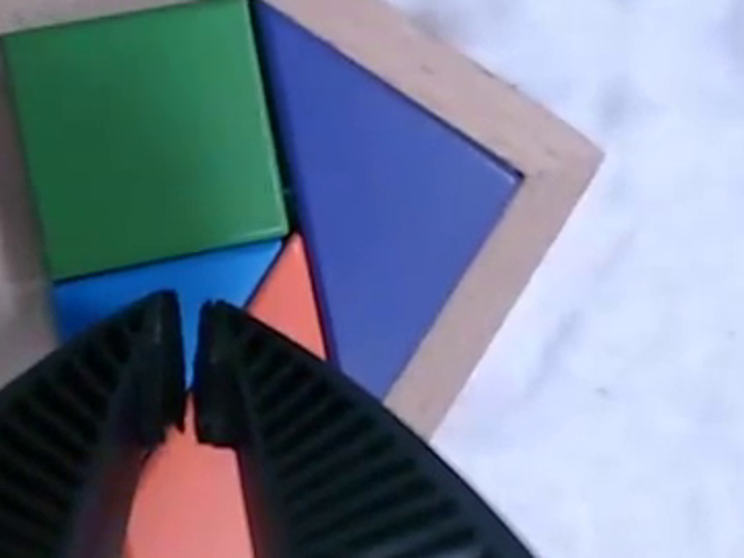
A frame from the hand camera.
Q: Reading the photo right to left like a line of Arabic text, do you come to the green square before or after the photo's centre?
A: After.
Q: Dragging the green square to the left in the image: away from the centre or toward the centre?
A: Away from the centre.
